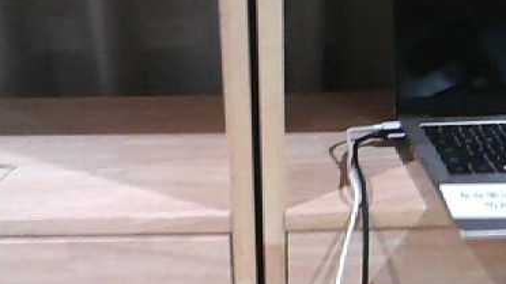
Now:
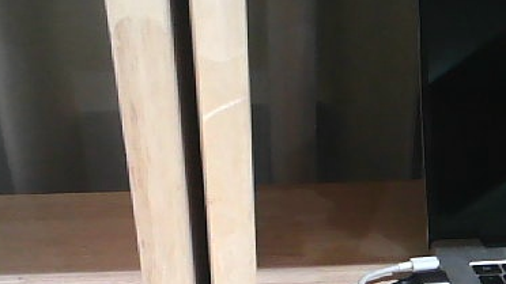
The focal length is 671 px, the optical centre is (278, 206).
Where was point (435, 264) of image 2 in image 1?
[398, 125]
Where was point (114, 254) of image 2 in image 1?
[182, 126]
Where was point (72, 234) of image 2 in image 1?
[153, 116]
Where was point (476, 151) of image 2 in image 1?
[428, 54]
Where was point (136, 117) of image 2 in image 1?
out of view
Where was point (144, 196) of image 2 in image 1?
[227, 32]
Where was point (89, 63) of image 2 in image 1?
[157, 6]
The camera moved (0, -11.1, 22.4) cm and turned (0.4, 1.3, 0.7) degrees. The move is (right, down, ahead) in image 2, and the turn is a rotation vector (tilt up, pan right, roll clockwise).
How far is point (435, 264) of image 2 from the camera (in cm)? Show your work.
In image 1: (398, 125)
Lens distortion: small
Without the rotation = (398, 125) rotated by (-0.4, -1.3, -0.7) degrees = (381, 129)
Parallax in y = 129 - 264 = -135 px
Pixels from centre = 129 - 206 = -77 px
Depth = (focal length * move down - pixels from centre * move ahead) / parallax = (671 * (-11.1) - (-77) * 22.4) / (-135) = (-7448.1 - (-1724.8)) / (-135) = -5723.3 / (-135) = 42.4 cm
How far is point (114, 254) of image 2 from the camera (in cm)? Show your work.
In image 1: (182, 126)
Lens distortion: small
Without the rotation = (182, 126) rotated by (-0.4, -1.3, -0.7) degrees = (166, 132)
Parallax in y = 132 - 254 = -122 px
Pixels from centre = 132 - 206 = -74 px
Depth = (focal length * move down - pixels from centre * move ahead) / parallax = (671 * (-11.1) - (-74) * 22.4) / (-122) = (-7448.1 - (-1657.6)) / (-122) = -5790.5 / (-122) = 47.5 cm
